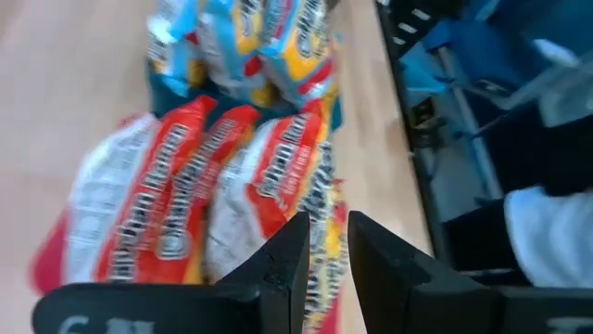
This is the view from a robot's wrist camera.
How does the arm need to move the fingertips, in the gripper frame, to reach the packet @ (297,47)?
1.2 cm to the left, 6.5 cm up, 15.3 cm forward.
